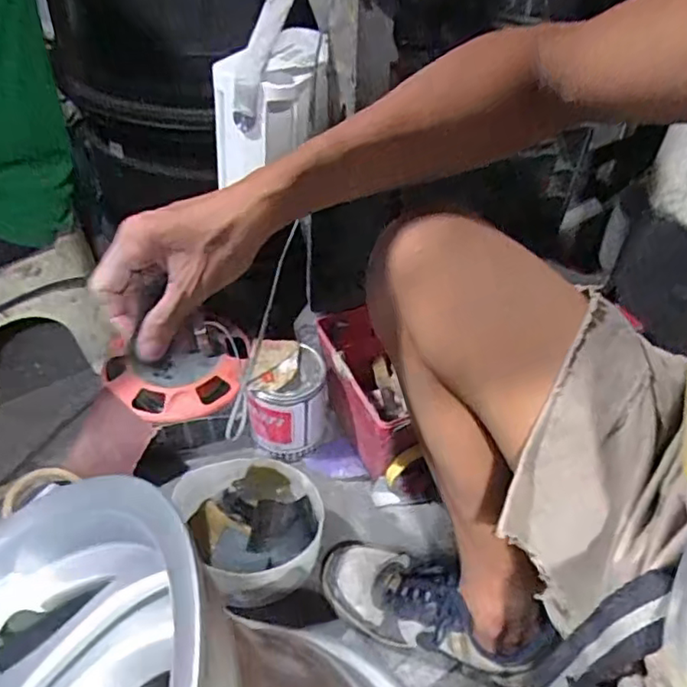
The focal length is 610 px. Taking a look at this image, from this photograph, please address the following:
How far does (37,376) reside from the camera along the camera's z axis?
35.00 inches

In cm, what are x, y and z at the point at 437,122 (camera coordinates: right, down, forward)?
(6.5, -15.2, 41.8)

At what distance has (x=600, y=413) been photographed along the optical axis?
1.397 feet

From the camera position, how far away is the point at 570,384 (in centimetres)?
43.3

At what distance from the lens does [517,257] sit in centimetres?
44.4

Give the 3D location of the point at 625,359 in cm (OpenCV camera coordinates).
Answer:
(20.2, 1.1, 43.1)

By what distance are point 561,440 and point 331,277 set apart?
0.424 meters

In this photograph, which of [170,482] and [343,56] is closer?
[343,56]

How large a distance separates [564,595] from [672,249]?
19.56 inches

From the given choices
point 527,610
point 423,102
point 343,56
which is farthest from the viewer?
point 343,56

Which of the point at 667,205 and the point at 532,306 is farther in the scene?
the point at 667,205

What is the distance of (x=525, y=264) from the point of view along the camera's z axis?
44.5 cm

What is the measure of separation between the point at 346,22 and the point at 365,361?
1.408 feet

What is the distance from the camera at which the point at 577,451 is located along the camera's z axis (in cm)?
43.4

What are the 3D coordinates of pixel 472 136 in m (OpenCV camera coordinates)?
(0.094, -0.150, 0.439)

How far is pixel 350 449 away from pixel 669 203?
508mm

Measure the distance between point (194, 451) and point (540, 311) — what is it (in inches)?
20.90

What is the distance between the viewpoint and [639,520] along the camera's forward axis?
1.352ft

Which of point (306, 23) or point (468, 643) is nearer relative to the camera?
point (468, 643)

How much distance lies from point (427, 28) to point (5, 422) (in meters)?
0.891

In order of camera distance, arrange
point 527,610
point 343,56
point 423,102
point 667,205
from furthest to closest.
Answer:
point 667,205 → point 343,56 → point 527,610 → point 423,102

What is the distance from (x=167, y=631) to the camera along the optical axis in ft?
1.017

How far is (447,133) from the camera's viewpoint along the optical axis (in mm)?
428
